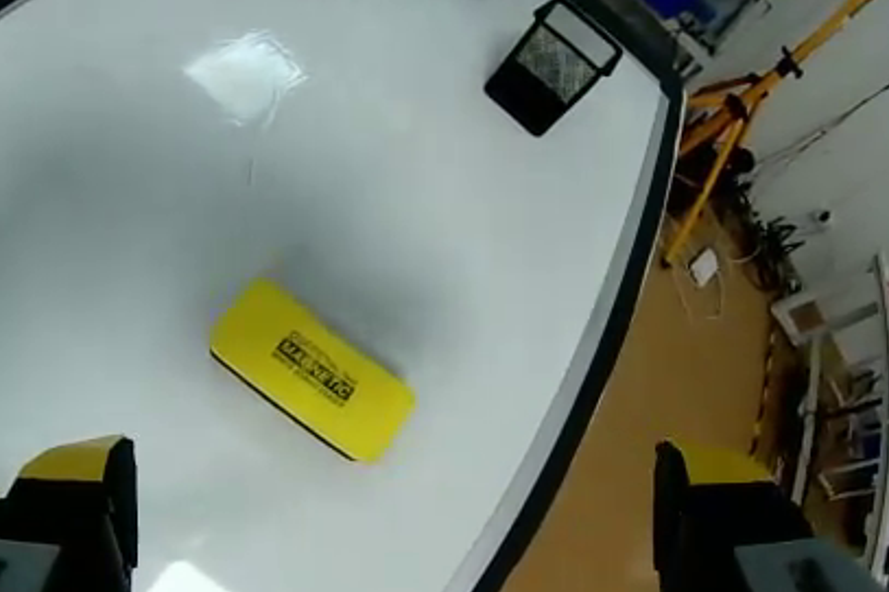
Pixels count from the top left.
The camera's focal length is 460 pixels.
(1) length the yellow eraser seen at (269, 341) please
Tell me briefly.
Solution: The longest measurement of the yellow eraser seen at (269, 341) is around 0.107 m.
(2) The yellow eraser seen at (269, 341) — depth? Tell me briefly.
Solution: The yellow eraser seen at (269, 341) appears at a camera distance of 0.228 m.
